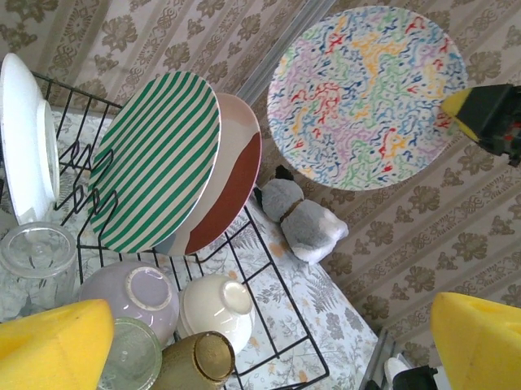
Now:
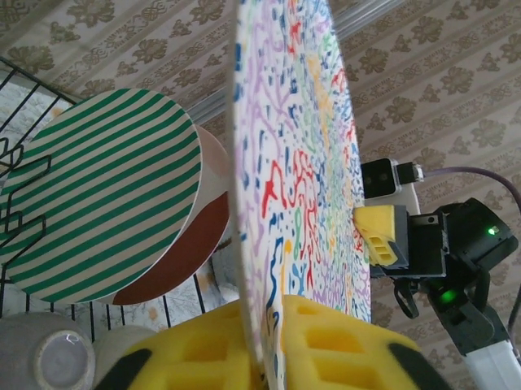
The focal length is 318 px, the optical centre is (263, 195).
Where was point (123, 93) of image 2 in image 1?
[153, 84]
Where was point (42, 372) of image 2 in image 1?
[135, 294]
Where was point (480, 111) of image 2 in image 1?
out of view
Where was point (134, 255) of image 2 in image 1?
[185, 197]
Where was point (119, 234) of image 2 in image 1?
[171, 186]
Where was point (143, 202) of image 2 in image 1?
[183, 156]
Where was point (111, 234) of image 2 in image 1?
[165, 189]
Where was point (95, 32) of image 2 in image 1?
[128, 53]
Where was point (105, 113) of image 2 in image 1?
[143, 104]
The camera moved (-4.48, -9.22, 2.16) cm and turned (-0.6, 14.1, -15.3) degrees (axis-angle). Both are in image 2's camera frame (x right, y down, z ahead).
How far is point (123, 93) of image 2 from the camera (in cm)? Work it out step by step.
Match in image 1: (153, 84)
Lens distortion: small
With the camera's turn undone = (153, 84) rotated by (0.6, -14.1, 15.3) degrees = (95, 28)
Parallax in y = 28 - 93 = -65 px
Pixels from centre = 28 - 195 = -167 px
Depth = (focal length * move down - pixels from centre * move ahead) / parallax = (318 * (-9.22) - (-167) * 2.16) / (-65) = (-2931.96 - (-360.72)) / (-65) = -2571.24 / (-65) = 39.6 cm
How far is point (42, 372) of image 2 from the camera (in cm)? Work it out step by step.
Match in image 1: (135, 294)
Lens distortion: small
With the camera's turn undone = (135, 294) rotated by (0.6, -14.1, 15.3) degrees = (7, 251)
Parallax in y = 251 - 372 = -121 px
Pixels from centre = 251 - 195 = 56 px
Depth = (focal length * move down - pixels from centre * move ahead) / parallax = (318 * (-9.22) - 56 * 2.16) / (-121) = (-2931.96 - 120.96) / (-121) = -3052.92 / (-121) = 25.2 cm
